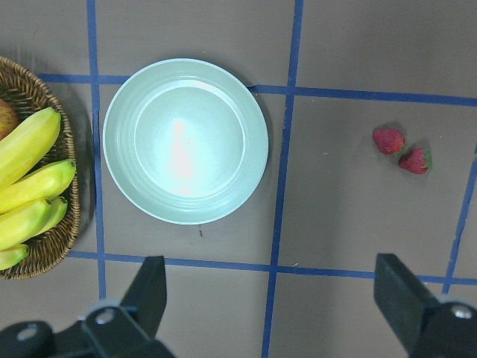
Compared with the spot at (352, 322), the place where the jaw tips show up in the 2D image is higher.
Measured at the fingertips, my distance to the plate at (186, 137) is 297 millimetres.
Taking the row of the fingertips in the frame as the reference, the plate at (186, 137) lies above it.
